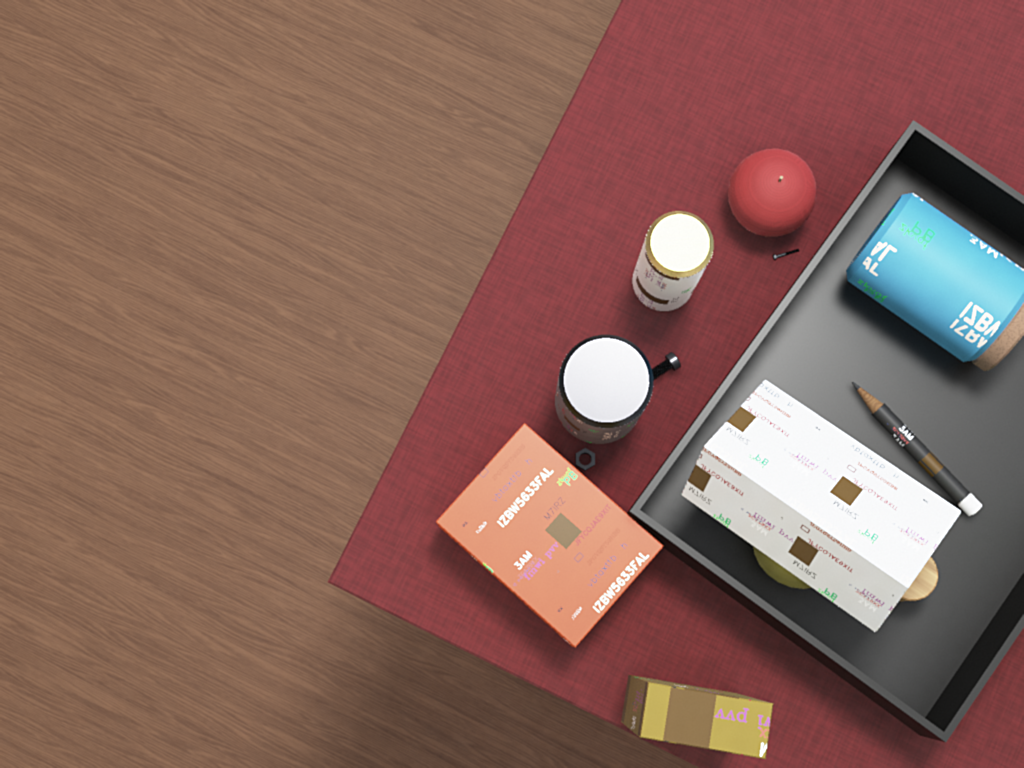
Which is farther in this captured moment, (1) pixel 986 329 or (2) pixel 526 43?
(2) pixel 526 43

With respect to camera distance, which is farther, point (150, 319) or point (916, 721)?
point (150, 319)

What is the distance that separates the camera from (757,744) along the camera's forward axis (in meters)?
1.062

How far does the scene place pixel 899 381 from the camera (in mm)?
1283

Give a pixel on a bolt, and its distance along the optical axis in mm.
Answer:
(666, 365), 1276 mm

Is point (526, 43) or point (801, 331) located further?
point (526, 43)

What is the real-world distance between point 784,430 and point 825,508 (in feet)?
0.241

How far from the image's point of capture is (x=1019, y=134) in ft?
4.336

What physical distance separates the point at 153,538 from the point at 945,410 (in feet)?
3.640

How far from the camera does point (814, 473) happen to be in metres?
1.131

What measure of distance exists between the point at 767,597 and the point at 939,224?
13.20 inches

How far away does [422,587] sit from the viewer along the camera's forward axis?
1258 millimetres

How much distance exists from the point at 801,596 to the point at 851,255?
0.295 m

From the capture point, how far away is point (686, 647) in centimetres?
125.1

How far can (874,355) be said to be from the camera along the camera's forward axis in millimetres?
1287

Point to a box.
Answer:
(697, 716)

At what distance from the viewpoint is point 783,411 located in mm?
1165

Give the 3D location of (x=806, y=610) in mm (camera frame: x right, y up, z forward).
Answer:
(244, -188, 1253)

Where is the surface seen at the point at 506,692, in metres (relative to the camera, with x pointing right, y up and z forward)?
(-0.007, -0.398, 1.953)
